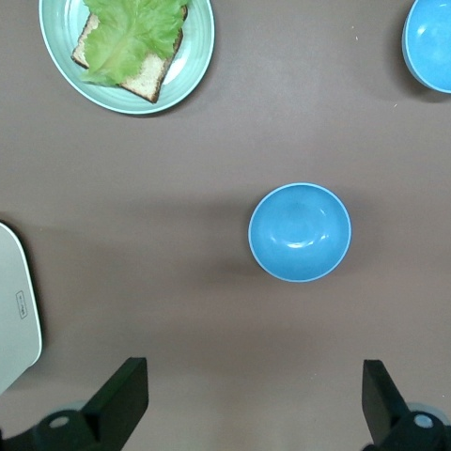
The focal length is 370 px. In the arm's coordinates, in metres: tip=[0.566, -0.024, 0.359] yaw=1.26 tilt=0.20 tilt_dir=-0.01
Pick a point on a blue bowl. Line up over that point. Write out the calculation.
Blue bowl: pixel (299, 230)
Going straight down, the gripper lands at: (256, 207)
Gap right in the image ~ 0.059 m
Gap up in the image ~ -0.040 m
Image right, in the arm's axes = (cos(yaw), sin(yaw)) = (cos(1.26), sin(1.26)) = (0.306, 0.952)
Image up, in the arm's axes = (-sin(yaw), cos(yaw)) = (-0.952, 0.306)
Move = gap right * image right + gap up * image up = 0.059 * (0.306, 0.952) + (-0.040) * (-0.952, 0.306) = (0.056, 0.044) m
Goal = tip + move = (0.566, -0.024) + (0.056, 0.044) = (0.622, 0.020) m
Distance to move = sqrt(0.056**2 + 0.044**2) = 0.071 m
Already lined up (within 0.02 m)? 0.071 >= 0.02, so no
